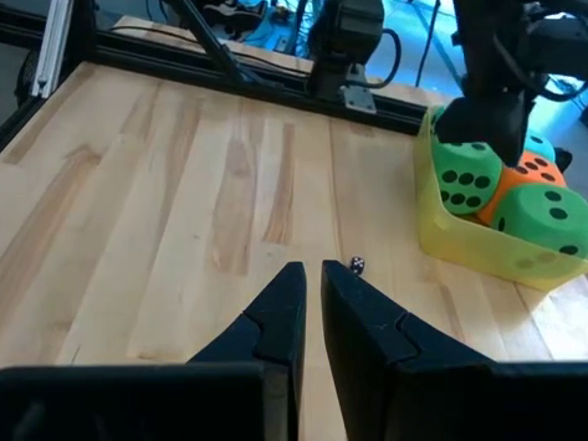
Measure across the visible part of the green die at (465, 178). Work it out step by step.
Real size ≈ 7.0 cm
Edges: (438, 178), (499, 179)
Size in the image = √((499 − 438)² + (179 − 178)²) = 61 px
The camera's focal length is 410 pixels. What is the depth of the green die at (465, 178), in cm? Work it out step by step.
Distance = focal length × real size ÷ size in the image = 410 × 7.0 ÷ 61 = 47.0 cm
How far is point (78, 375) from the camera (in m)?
0.034
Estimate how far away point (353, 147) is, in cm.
59.1
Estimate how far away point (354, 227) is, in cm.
47.1
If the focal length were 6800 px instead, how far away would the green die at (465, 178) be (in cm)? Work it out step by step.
Distance = focal length × real size ÷ size in the image = 6800 × 7.0 ÷ 61 = 780.3 cm
